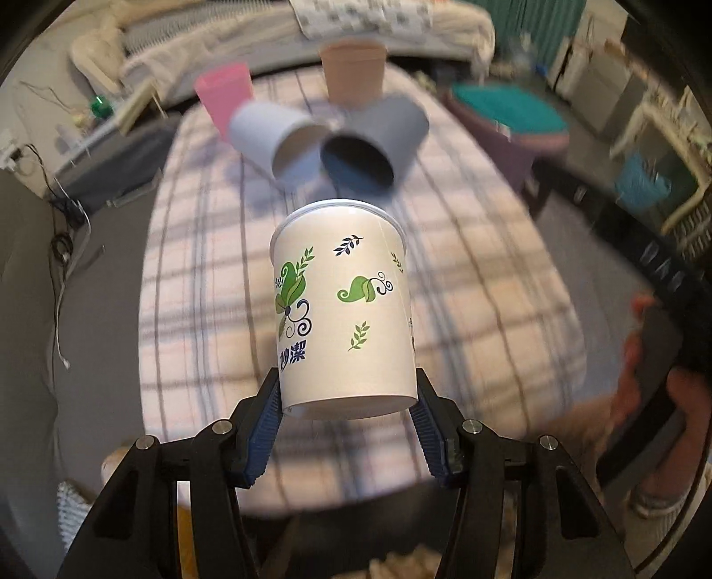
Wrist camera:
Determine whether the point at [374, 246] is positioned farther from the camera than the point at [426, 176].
nope
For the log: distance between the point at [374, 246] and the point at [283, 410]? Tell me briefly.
Roughly 7.3 centimeters in a straight line.
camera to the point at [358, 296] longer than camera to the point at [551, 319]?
nope
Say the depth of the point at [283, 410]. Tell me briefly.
About 9.7 centimeters from the camera.
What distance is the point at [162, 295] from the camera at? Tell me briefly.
I'd say 21.1 centimeters.
